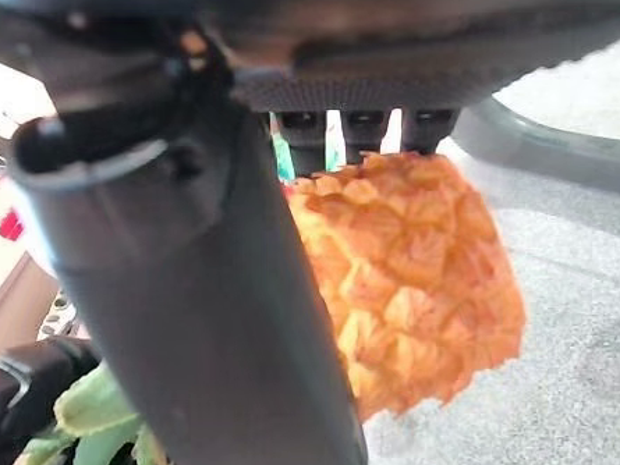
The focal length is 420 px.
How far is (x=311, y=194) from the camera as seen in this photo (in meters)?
0.115

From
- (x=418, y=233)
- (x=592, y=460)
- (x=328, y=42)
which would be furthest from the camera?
(x=592, y=460)

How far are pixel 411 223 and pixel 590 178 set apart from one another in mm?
572

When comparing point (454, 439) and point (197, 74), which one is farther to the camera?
point (454, 439)

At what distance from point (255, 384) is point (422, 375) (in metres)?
0.048

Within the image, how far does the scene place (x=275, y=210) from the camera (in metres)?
0.068

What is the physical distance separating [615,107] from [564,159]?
5.73 inches

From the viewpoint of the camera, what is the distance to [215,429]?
7.9 centimetres

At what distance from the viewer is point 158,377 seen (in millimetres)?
74

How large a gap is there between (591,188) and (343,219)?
589 millimetres

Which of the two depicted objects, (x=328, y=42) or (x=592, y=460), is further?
(x=592, y=460)

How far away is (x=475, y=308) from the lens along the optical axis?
100 mm

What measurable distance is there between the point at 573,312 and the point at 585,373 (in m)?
0.076

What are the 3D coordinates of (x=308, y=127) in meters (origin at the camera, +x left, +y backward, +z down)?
(0.000, -0.143, -0.037)

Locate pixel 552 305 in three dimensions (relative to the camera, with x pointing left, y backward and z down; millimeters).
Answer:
(-301, -507, 91)

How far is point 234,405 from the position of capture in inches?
3.03

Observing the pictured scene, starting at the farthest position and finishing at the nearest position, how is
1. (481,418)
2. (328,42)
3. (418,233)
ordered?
(481,418) → (418,233) → (328,42)

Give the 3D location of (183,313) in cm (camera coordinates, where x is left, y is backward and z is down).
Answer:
(2.0, -6.8, 1.3)

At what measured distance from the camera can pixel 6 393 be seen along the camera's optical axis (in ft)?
0.519

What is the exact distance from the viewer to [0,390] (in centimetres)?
15.7

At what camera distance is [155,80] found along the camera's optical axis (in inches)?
2.09

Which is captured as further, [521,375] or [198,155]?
[521,375]

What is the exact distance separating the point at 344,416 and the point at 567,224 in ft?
1.908
